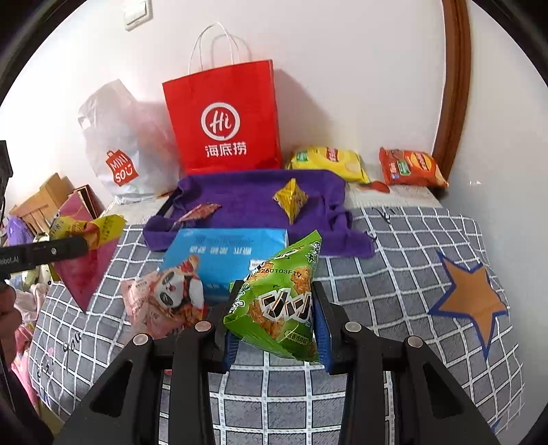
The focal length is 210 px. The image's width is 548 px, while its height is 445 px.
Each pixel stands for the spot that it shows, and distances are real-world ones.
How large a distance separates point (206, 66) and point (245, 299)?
0.53 meters

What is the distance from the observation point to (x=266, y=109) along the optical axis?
0.35 metres

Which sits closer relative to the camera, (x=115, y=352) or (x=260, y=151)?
(x=115, y=352)

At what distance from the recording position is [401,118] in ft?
1.39

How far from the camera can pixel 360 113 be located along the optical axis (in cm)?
43.7

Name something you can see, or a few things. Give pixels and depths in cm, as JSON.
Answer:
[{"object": "panda-print packet", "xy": [167, 301], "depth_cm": 17.3}, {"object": "yellow chip bag", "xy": [328, 163], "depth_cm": 44.6}, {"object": "red-orange chip bag", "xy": [409, 167], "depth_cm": 43.3}, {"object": "gold pyramid-shaped snack", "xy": [290, 198], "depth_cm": 33.5}, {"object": "small reddish wrapper", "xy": [198, 214], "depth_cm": 36.2}, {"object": "red paper bag", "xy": [222, 120], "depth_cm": 37.2}]

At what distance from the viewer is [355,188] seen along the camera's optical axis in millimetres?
437

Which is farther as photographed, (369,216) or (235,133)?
(235,133)

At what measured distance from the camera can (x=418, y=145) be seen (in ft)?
1.54

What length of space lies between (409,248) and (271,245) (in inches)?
8.88

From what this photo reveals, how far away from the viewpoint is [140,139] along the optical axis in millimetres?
363

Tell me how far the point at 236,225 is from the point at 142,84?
477 mm

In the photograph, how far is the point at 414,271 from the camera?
260mm

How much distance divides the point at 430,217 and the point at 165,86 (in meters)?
0.60

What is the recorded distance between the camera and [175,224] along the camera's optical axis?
1.034 ft

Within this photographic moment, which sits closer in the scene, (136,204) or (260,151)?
(260,151)

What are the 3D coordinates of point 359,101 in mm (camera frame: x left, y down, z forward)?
(-197, -321, 415)

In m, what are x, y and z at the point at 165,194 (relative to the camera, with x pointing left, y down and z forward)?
(0.289, -0.100, 0.481)
